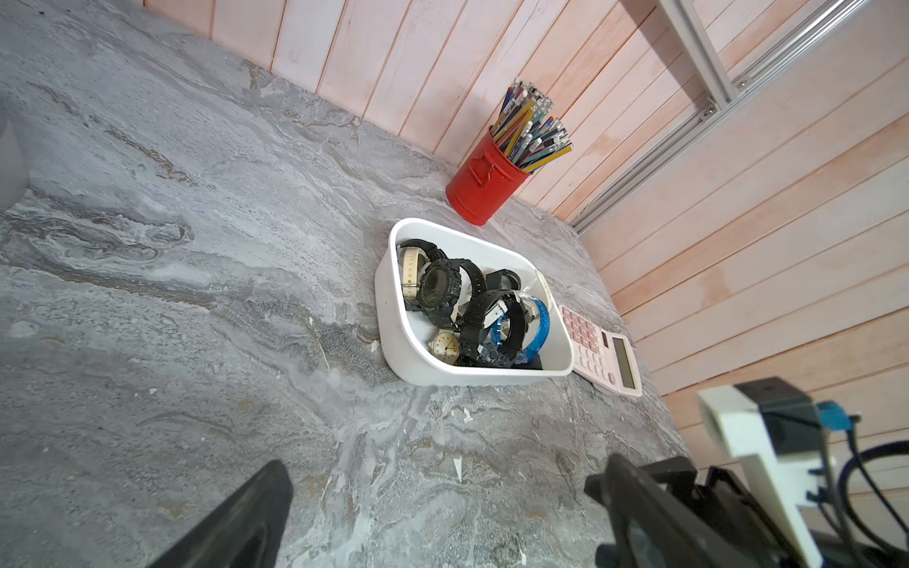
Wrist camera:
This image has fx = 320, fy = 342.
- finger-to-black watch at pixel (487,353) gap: 0.215 m.
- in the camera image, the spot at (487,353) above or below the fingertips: Above.
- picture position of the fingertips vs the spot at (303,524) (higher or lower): Higher.
